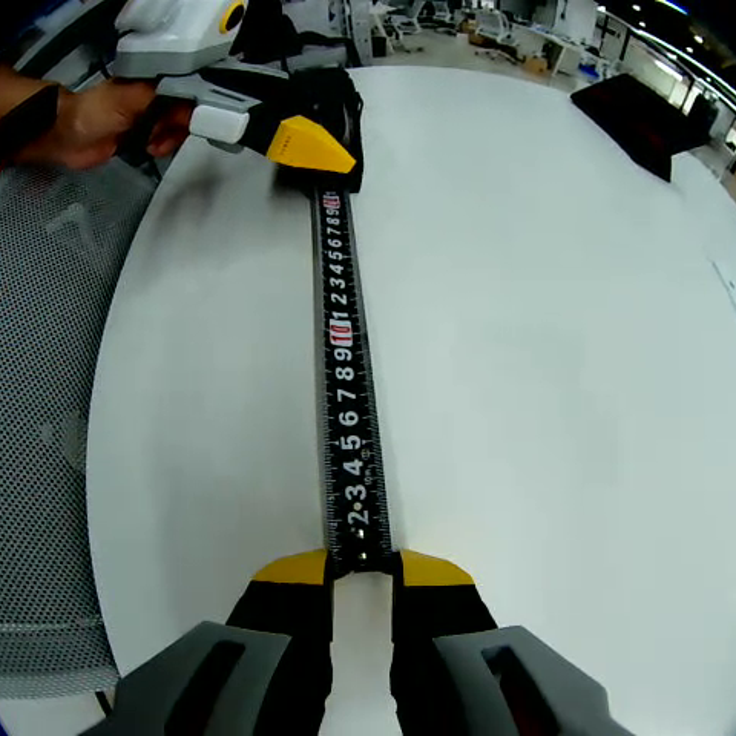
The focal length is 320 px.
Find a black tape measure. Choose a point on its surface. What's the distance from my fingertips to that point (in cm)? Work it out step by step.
Where the fingertips would meet: pixel (374, 538), depth ≈ 12.5 cm
Black tape measure: pixel (358, 528), depth ≈ 10.7 cm
Forward = object depth − fingertip depth = 10.7 − 12.5 = -1.8 cm
Right of the fingertips ≈ -0.6 cm
Down from the fingertips ≈ -1.4 cm
Straight-line distance = √(forward² + right² + down²) = √((-1.8)² + (-0.6)² + (-1.4)²) = 2.4 cm
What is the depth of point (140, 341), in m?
0.167
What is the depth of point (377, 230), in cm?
17.9
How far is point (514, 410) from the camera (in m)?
0.141
